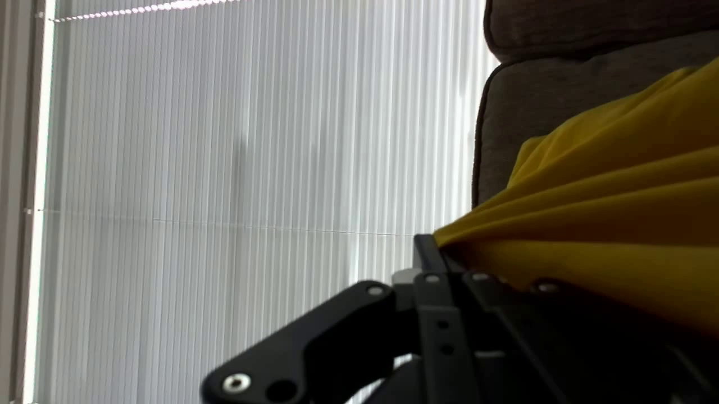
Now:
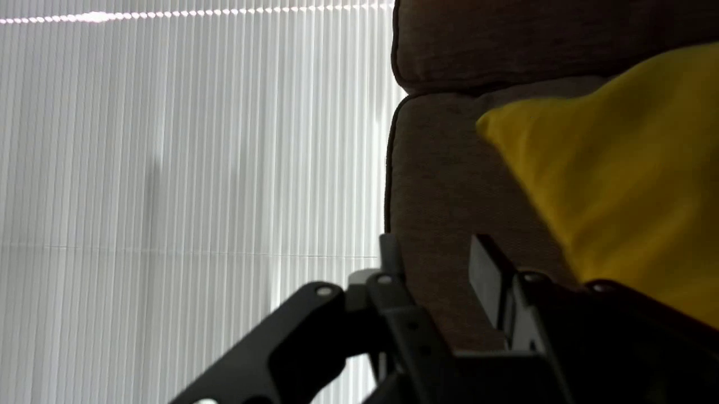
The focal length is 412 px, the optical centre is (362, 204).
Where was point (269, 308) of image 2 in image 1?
[347, 285]
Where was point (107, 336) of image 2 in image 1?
[200, 302]
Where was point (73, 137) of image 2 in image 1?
[170, 119]
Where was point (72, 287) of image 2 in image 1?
[171, 256]
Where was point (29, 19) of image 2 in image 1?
[131, 10]
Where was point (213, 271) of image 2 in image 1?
[294, 246]
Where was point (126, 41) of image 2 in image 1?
[215, 24]
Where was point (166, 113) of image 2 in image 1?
[251, 94]
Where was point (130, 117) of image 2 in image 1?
[219, 98]
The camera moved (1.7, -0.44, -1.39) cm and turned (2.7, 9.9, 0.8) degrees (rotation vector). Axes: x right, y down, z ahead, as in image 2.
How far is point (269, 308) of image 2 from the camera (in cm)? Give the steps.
Same point in image 1: (347, 285)
Lens distortion: small
Without the rotation = (347, 285) rotated by (-2.7, -9.9, -0.8) degrees = (275, 308)
Disparity in x = 275 - 269 = 6 px, too small to triangulate
Depth by eye: about 87.8 cm
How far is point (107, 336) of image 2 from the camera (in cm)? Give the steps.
Same point in image 1: (200, 302)
Lens distortion: small
Without the rotation = (200, 302) rotated by (-2.7, -9.9, -0.8) degrees = (110, 336)
Disparity in x = 110 - 107 = 3 px, too small to triangulate
Depth by eye: about 91.6 cm
